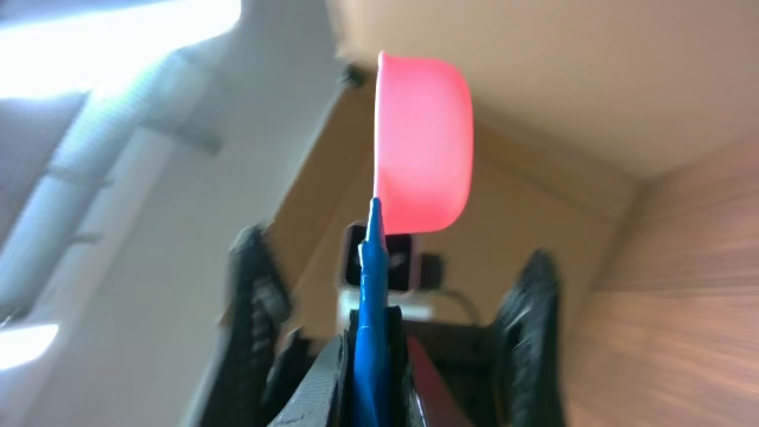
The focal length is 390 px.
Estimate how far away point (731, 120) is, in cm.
58.0
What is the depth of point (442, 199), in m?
0.14
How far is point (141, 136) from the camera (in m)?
2.39
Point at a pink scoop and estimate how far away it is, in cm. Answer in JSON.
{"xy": [422, 107], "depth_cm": 13.2}
